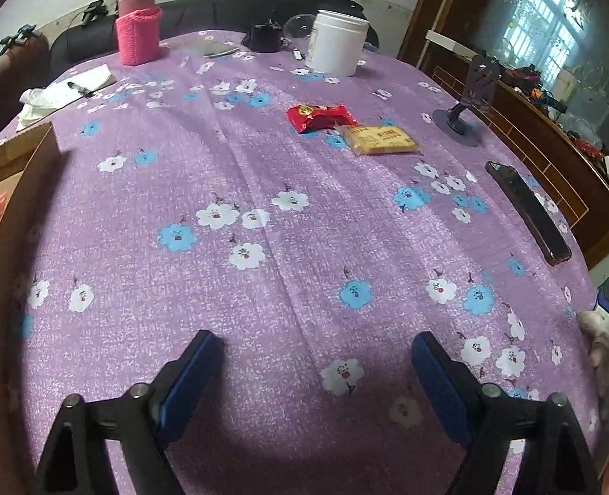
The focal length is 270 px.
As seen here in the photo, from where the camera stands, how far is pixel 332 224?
0.174 m

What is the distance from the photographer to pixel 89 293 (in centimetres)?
11.6

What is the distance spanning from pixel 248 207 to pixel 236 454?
141 millimetres

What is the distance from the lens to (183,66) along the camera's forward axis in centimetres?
31.4

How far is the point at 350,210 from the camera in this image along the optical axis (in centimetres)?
18.5

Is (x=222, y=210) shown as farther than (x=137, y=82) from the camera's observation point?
No

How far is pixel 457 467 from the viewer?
90mm

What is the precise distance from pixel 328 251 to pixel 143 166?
15.8 cm

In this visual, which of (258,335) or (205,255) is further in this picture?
(205,255)

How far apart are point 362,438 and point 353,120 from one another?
26.9cm

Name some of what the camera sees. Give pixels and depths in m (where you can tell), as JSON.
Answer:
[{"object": "flat yellow packet", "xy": [382, 139], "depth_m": 0.238}, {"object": "red packet", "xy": [321, 117], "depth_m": 0.236}, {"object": "cardboard tray", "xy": [14, 210]}, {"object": "white tub", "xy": [338, 42], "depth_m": 0.316}, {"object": "table", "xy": [275, 237], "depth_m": 0.161}]

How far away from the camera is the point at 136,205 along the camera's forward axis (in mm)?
156

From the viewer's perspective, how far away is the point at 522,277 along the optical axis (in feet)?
0.599

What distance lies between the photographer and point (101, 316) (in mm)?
110

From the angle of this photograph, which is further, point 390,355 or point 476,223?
point 476,223

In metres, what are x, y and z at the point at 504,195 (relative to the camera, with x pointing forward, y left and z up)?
(0.258, -0.242, 0.067)

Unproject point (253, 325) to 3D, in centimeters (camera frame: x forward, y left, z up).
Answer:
(12.7, 2.5, -3.8)

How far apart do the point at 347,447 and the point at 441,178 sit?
0.245 meters
